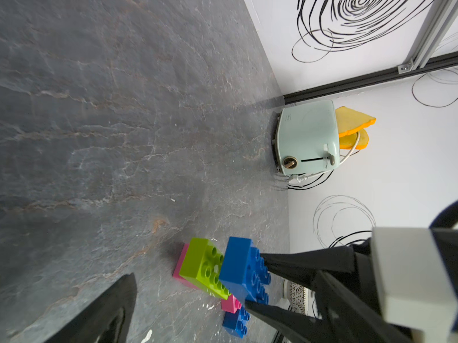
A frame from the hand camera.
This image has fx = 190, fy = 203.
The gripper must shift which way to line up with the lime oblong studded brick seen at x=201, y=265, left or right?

left

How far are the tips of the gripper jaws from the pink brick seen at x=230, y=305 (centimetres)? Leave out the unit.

18.5

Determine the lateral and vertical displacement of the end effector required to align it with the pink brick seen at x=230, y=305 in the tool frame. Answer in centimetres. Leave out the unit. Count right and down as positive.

0.8, 16.4

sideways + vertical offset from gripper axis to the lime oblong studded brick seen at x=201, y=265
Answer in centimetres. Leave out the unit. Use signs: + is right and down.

-1.8, 4.8

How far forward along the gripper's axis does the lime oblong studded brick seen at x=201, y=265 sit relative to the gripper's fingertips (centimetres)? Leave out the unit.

4.8

